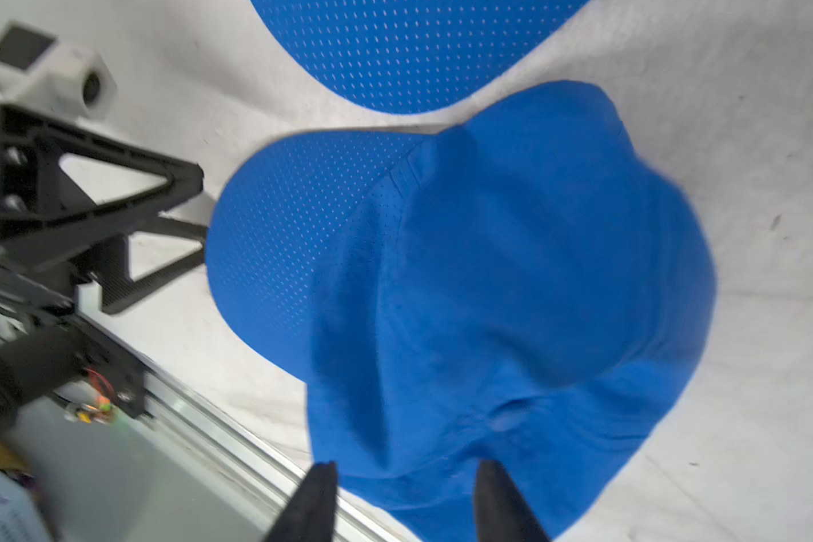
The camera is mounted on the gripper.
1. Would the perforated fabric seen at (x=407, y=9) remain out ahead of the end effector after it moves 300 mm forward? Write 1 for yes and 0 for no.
0
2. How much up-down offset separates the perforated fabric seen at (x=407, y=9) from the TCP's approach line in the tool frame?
105 mm up
